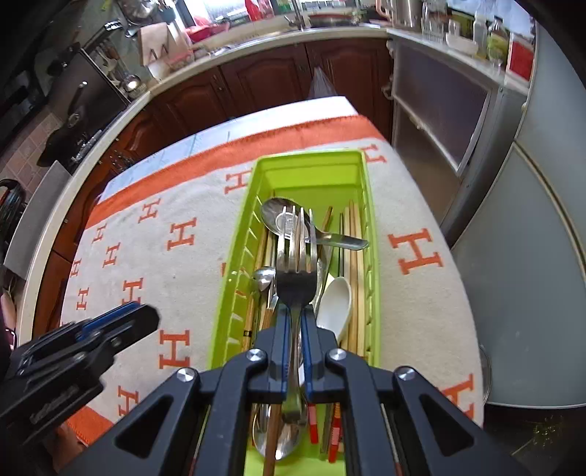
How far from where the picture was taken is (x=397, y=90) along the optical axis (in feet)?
2.25

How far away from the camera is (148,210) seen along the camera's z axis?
31.7 centimetres

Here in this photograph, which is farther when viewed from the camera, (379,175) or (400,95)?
(400,95)

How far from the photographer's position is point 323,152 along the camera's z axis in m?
0.22

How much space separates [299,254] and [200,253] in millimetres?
166

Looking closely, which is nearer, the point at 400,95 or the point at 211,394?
the point at 211,394

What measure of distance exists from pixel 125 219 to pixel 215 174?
20.6 cm

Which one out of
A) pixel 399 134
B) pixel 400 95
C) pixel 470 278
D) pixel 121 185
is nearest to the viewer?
pixel 121 185

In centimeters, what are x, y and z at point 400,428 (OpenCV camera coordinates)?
(3.4, 5.7, 4.9)

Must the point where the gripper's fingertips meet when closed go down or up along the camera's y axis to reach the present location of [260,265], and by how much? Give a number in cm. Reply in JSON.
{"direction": "up", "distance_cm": 2.4}

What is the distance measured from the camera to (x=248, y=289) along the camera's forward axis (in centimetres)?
19.5

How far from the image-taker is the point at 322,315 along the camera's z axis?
17.4cm

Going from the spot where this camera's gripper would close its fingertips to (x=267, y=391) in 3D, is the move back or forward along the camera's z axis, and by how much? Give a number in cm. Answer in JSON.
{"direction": "back", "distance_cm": 6.3}

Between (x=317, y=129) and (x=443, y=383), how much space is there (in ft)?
1.20

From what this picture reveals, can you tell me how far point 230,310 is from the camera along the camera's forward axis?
0.17 meters

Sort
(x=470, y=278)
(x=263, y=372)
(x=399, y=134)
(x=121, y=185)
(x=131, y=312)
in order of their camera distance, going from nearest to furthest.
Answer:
(x=263, y=372), (x=131, y=312), (x=121, y=185), (x=470, y=278), (x=399, y=134)

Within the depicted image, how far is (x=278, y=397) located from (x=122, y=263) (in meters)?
0.34

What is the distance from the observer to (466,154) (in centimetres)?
41.6

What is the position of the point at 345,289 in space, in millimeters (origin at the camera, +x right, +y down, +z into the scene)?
(40, 28, 166)

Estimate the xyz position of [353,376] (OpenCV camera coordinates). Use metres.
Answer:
(0.020, 0.043, 0.066)

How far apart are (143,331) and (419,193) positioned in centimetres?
29.9

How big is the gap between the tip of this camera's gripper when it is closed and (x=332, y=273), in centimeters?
7.9

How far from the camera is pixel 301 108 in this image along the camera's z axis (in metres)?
0.37

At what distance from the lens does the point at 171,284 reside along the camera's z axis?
23.5cm

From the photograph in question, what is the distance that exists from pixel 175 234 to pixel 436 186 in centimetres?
81.2

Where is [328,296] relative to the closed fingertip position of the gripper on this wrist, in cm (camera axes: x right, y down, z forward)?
(2.7, -0.1, 4.7)

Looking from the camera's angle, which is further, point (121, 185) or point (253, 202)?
point (121, 185)
